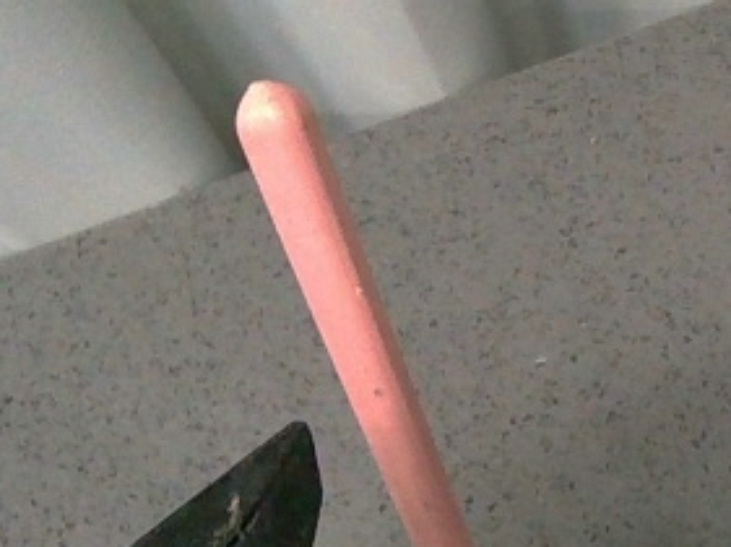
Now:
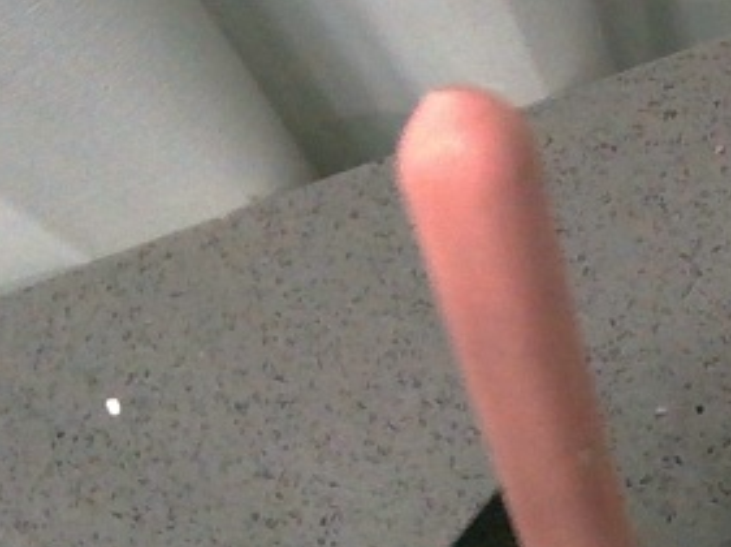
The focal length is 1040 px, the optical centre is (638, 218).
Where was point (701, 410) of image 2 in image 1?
[574, 359]
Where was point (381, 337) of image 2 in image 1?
[298, 306]
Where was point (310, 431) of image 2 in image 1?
[237, 388]
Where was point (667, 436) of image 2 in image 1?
[546, 381]
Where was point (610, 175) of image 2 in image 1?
[499, 164]
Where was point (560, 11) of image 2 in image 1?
[454, 21]
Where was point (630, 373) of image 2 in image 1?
[515, 331]
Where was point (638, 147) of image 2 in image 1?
[524, 139]
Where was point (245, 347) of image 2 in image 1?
[177, 319]
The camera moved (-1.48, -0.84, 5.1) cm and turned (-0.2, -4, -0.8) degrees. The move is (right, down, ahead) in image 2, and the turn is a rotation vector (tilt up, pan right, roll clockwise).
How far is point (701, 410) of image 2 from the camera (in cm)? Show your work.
Match in image 1: (574, 359)
Lens distortion: small
Corrected for the turn = (574, 359) rotated by (0.2, 4, 0.8) degrees = (645, 355)
Disparity in x = 645 − 701 = -56 px
Pixels from centre = 645 − 638 = 7 px
Depth = (focal length × move right − pixels from centre × move ahead) / disparity = (1040 × (-1.48) − 7 × 5.1) / (-56) = (-1539.2 − 35.7) / (-56) = -1574.9 / (-56) = 28.1 cm
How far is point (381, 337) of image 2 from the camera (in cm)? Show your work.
Match in image 1: (298, 306)
Lens distortion: small
Corrected for the turn = (298, 306) rotated by (0.2, 4, 0.8) degrees = (376, 296)
Disparity in y = 296 − 337 = -41 px
Pixels from centre = 296 − 218 = 78 px
Depth = (focal length × move down − pixels from centre × move ahead) / disparity = (1040 × (-0.84) − 78 × 5.1) / (-41) = (-873.6 − 397.8) / (-41) = -1271.4 / (-41) = 31.0 cm
